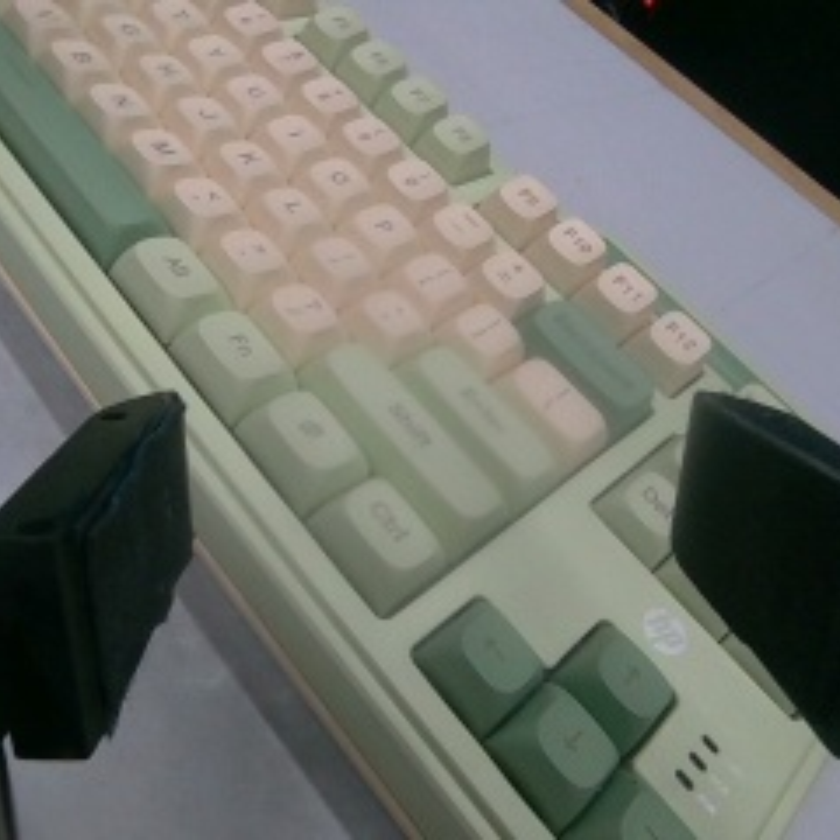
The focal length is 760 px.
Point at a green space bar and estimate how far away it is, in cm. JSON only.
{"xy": [92, 194], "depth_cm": 16.5}
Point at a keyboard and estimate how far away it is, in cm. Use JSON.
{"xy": [264, 232], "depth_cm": 18.1}
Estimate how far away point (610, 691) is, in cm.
13.5
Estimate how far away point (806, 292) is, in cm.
32.6
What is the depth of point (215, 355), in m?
0.150
